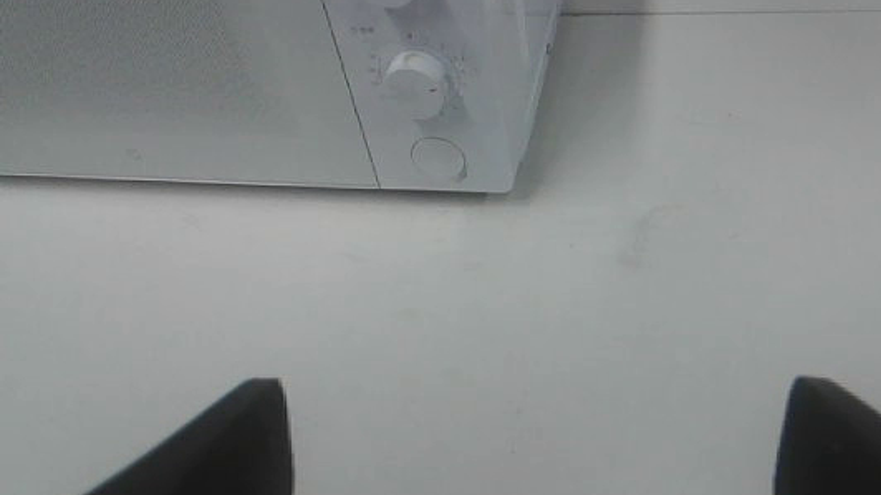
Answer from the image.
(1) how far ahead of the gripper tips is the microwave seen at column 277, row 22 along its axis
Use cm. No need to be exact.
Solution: about 39 cm
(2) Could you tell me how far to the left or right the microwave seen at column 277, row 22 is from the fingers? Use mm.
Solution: left by 138 mm
